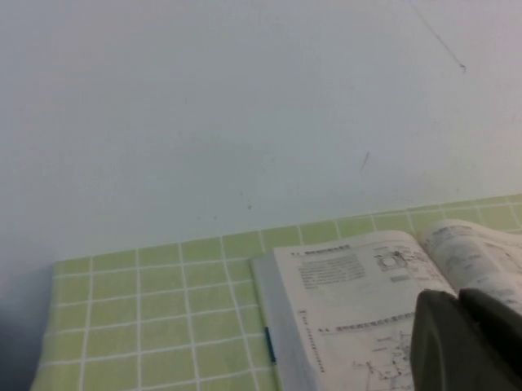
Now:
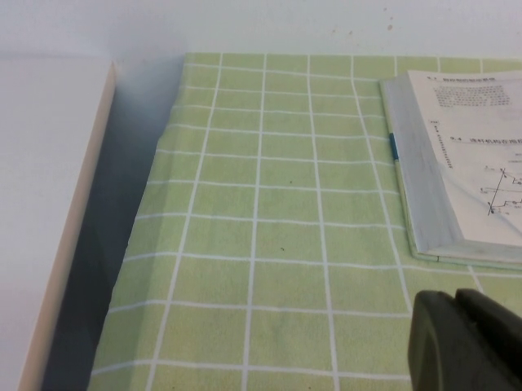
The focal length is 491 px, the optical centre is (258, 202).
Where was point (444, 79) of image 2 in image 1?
[305, 253]
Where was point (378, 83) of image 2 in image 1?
[248, 262]
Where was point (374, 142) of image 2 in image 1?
[252, 341]
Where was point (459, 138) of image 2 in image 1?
[327, 329]
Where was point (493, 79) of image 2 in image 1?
[347, 246]
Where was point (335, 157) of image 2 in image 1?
[217, 370]
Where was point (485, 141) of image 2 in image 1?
[350, 328]
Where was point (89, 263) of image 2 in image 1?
out of view
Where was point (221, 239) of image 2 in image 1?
out of view
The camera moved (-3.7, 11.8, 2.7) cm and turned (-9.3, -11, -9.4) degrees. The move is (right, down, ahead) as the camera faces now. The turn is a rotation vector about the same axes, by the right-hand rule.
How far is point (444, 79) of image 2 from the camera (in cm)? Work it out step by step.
Match in image 1: (305, 253)
Lens distortion: small
Corrected for the turn = (305, 253) rotated by (9.3, 11, 9.4) degrees = (400, 189)
Parallax in y = 189 - 79 = 110 px
Pixels from centre = 189 - 202 = -13 px
Depth = (focal length × move down - pixels from centre × move ahead) / parallax = (491 × 11.8 - (-13) × 2.7) / 110 = (5793.8 - (-35.1)) / 110 = 5828.9 / 110 = 53.0 cm
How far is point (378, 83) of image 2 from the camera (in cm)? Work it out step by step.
Match in image 1: (248, 262)
Lens distortion: small
Corrected for the turn = (248, 262) rotated by (9.3, 11, 9.4) degrees = (339, 188)
Parallax in y = 188 - 83 = 105 px
Pixels from centre = 188 - 202 = -14 px
Depth = (focal length × move down - pixels from centre × move ahead) / parallax = (491 × 11.8 - (-14) × 2.7) / 105 = (5793.8 - (-37.8)) / 105 = 5831.6 / 105 = 55.5 cm
